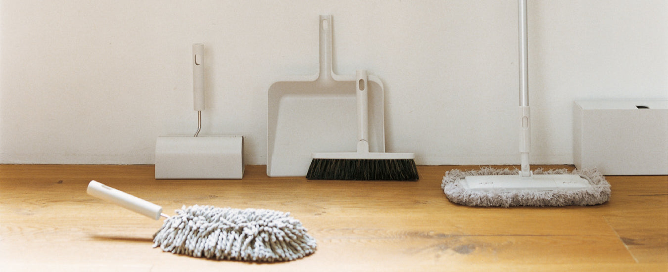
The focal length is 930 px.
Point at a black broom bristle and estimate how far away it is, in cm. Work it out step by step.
Location: (363, 169)
Edges: (309, 169), (417, 170)
Apparent size = √((417 − 309)² + (170 − 169)²) = 108 px
Physical size ≈ 22.6 cm
Depth = focal length × physical size / apparent size = 930 × 22.6 / 108 = 194.6 cm
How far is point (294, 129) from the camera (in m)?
2.044
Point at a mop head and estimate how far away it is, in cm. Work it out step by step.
Location: (526, 195)
Edges: (441, 187), (609, 191)
Apparent size = √((609 − 441)² + (191 − 187)²) = 168 px
Physical size ≈ 31.2 cm
Depth = focal length × physical size / apparent size = 930 × 31.2 / 168 = 172.7 cm
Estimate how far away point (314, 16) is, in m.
2.031
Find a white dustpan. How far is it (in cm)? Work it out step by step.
Location: (318, 114)
Edges: (268, 174), (352, 75)
Apparent size = √((352 − 268)² + (174 − 75)²) = 130 px
Physical size ≈ 28.5 cm
Depth = focal length × physical size / apparent size = 930 × 28.5 / 130 = 203.9 cm
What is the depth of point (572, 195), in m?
1.718
